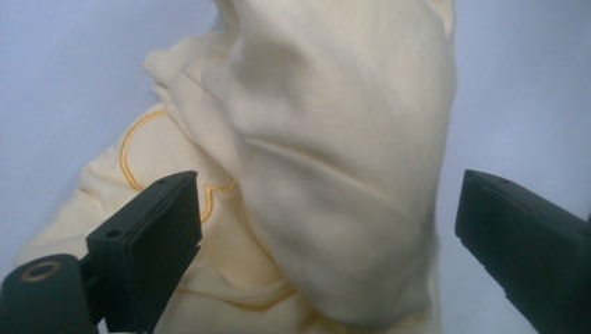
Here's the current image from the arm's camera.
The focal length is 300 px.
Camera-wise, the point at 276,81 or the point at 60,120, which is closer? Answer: point at 276,81
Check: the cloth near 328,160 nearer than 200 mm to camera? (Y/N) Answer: Y
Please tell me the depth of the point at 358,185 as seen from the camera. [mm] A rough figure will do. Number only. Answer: 80
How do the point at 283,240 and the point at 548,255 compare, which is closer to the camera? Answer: point at 548,255
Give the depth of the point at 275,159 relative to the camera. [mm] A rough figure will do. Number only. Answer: 88
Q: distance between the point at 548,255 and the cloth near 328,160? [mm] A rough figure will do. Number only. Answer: 52
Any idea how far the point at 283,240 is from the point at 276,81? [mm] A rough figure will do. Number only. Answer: 48
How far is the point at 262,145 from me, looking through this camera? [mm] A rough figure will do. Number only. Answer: 87
